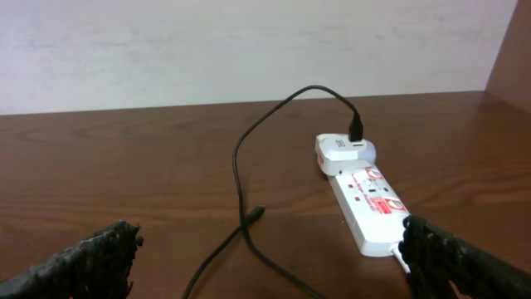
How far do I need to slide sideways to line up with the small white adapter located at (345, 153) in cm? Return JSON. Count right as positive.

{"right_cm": 10.1}

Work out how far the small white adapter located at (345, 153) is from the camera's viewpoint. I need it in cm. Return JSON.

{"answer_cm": 33.3}

